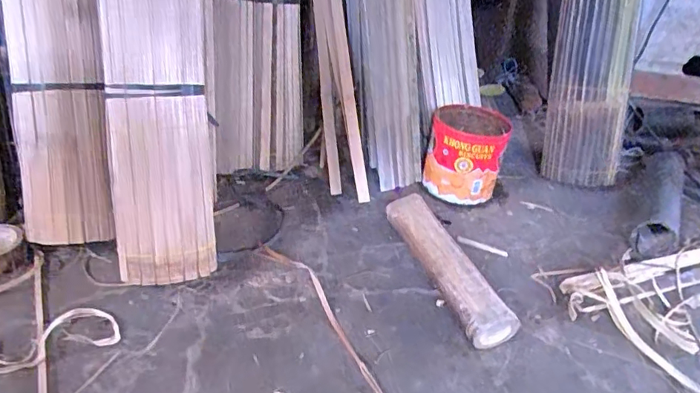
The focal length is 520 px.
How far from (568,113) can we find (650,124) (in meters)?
0.379

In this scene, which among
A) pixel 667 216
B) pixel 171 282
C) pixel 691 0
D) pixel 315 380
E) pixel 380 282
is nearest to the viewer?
pixel 315 380

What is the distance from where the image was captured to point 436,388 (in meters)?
0.688

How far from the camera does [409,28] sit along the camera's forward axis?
1146mm

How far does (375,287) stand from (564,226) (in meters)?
0.449

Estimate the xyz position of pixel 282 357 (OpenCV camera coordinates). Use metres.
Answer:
(-0.090, 0.216, 0.699)

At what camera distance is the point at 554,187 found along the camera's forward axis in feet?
3.718

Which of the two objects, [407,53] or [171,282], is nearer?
[171,282]

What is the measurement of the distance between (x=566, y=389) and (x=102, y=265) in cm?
69.0

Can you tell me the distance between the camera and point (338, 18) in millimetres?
1087

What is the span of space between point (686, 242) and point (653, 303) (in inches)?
8.26

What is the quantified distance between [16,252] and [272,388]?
44.4 cm

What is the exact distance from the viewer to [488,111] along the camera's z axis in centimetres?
107.9

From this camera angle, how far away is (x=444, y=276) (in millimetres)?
778

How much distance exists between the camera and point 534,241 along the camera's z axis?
38.82 inches

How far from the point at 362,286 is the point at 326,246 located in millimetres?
117

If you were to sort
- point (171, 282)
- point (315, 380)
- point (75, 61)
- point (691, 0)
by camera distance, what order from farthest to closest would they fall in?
point (691, 0)
point (75, 61)
point (171, 282)
point (315, 380)

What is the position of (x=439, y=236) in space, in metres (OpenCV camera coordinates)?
(0.149, 0.067, 0.876)

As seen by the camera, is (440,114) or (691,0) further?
(691,0)

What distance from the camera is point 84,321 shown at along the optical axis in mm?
700

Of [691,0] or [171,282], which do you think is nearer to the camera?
[171,282]

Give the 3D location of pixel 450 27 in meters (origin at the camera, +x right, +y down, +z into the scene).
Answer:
(0.233, -0.393, 1.214)

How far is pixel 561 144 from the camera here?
1132 mm
